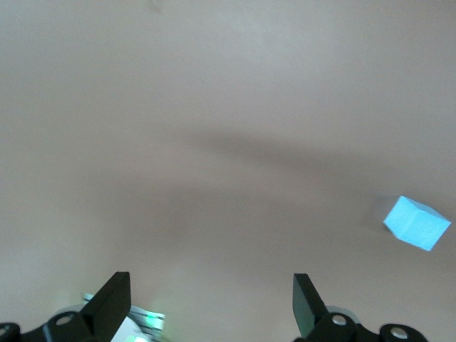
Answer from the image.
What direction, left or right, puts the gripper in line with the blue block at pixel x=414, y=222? right
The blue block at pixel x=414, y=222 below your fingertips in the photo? no
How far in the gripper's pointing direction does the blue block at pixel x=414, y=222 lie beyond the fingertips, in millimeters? 274
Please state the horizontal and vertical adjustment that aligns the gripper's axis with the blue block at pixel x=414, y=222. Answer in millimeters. right 306 / down 40
